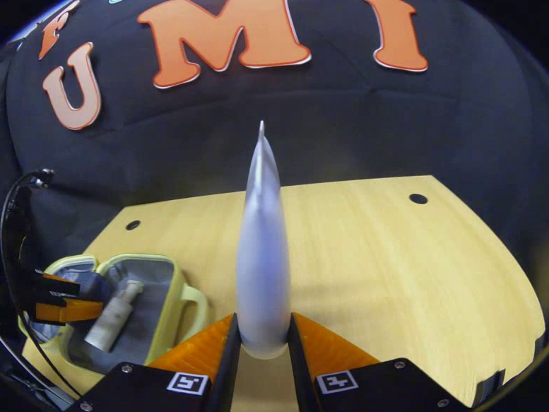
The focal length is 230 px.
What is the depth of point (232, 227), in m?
0.53
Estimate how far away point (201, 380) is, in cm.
6.5
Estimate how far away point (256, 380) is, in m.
0.23
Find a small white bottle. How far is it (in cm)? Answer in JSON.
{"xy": [114, 316], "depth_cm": 30.9}
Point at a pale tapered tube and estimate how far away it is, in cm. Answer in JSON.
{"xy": [261, 262], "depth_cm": 10.8}
